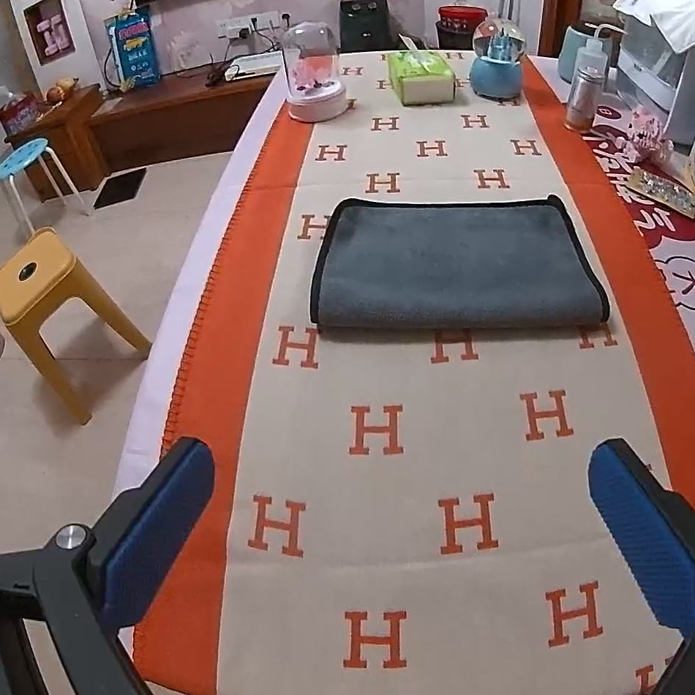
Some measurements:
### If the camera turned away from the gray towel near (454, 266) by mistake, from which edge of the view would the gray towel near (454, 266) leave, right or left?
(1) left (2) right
(2)

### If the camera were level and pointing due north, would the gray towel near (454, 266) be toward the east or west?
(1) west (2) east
(2)

